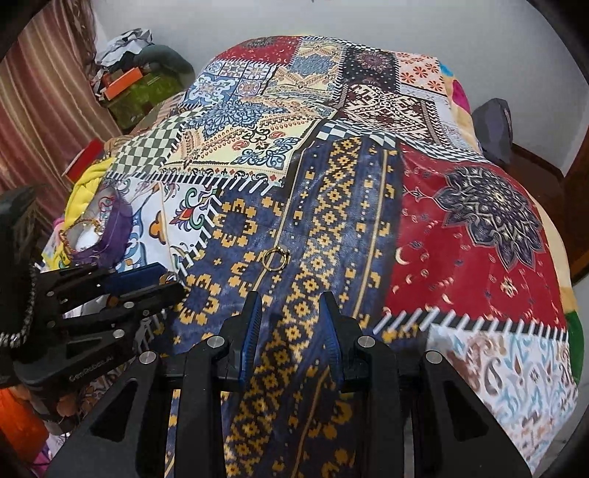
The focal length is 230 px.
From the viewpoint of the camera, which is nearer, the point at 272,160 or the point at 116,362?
the point at 116,362

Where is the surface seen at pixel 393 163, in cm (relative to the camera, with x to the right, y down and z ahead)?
(8.7, -6.5, 16.5)

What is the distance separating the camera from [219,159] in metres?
0.203

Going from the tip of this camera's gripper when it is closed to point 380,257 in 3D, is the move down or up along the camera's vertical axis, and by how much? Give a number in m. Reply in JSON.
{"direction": "up", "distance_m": 0.026}

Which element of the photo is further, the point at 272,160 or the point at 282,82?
the point at 282,82

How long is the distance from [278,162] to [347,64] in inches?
18.37

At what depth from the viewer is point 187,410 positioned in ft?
0.145

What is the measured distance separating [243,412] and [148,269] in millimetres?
131

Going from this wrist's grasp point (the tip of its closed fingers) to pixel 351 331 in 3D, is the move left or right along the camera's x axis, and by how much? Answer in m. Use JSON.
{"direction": "right", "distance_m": 0.025}

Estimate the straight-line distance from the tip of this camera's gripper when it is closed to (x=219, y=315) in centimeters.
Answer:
5.3

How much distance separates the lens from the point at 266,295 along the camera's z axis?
153 mm

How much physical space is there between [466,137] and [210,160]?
47.3 centimetres

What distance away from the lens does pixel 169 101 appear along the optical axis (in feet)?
2.785

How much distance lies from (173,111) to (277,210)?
0.481 m

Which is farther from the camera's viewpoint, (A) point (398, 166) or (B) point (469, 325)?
(A) point (398, 166)

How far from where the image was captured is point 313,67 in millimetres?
441

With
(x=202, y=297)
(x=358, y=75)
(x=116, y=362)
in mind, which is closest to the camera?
(x=116, y=362)

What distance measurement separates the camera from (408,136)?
297 mm

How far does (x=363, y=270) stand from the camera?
149 mm

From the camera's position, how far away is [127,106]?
106.4 centimetres

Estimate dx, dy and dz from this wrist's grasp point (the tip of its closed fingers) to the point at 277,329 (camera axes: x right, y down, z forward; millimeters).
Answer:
(-8, 20, 12)

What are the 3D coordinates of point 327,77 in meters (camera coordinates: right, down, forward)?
(0.094, -0.385, 0.421)

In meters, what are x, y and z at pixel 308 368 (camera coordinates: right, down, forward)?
(0.012, 0.075, 0.121)

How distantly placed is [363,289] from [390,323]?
0.110 ft

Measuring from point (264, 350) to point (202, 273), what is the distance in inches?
2.99

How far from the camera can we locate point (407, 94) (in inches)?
14.96

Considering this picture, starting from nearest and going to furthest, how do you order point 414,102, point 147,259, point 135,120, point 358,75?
1. point 147,259
2. point 414,102
3. point 358,75
4. point 135,120
